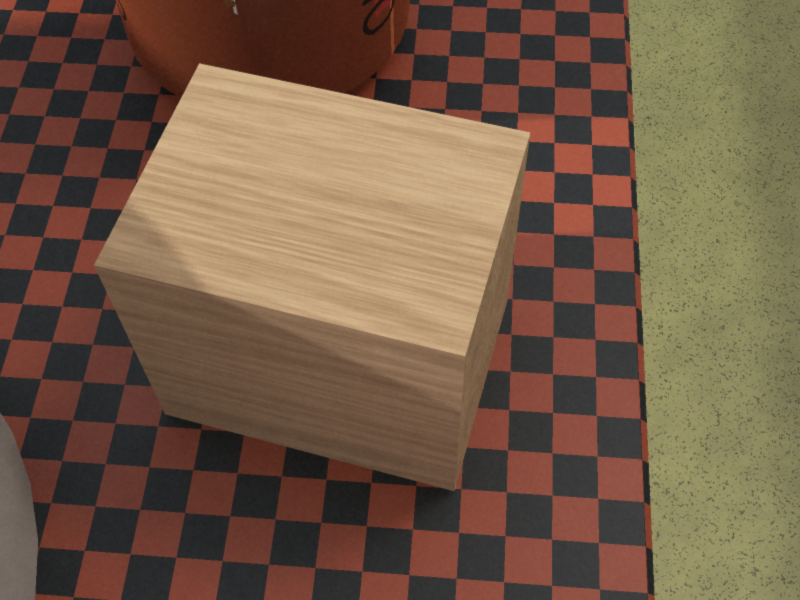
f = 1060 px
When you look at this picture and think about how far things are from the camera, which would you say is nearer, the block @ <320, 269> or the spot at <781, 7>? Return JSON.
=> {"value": "block @ <320, 269>"}
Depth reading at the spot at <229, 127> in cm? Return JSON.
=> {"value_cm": 21.5}
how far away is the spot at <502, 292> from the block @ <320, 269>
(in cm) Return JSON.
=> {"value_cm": 6.1}
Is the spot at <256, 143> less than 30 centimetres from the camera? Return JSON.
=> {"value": true}
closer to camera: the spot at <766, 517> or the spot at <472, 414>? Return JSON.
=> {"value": "spot at <472, 414>"}
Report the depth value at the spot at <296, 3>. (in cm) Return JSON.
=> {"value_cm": 26.3}
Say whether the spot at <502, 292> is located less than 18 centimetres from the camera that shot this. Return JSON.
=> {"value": false}
